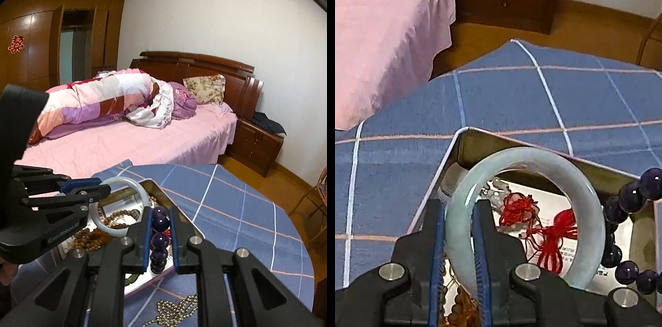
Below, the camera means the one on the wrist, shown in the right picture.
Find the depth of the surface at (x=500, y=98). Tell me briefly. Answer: About 302 millimetres from the camera.
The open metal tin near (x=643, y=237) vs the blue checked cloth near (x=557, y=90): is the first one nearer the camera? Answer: yes
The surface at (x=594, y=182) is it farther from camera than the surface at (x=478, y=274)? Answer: yes
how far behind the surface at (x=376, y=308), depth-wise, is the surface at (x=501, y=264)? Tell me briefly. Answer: 23 millimetres.
